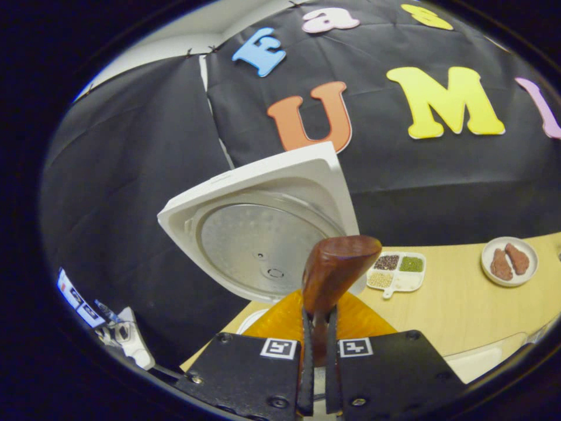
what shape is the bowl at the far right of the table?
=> round
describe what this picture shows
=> A fisheye view of a black gripper holding a brown wooden-looking handle near an open white lid, with dishes of food on a light wood table and colorful letters on a black cloth backdrop.
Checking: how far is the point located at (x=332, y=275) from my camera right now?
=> 0.078 m.
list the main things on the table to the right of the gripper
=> sectioned white dish, white bowl with brown pieces
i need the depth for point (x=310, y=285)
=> 0.090 m.
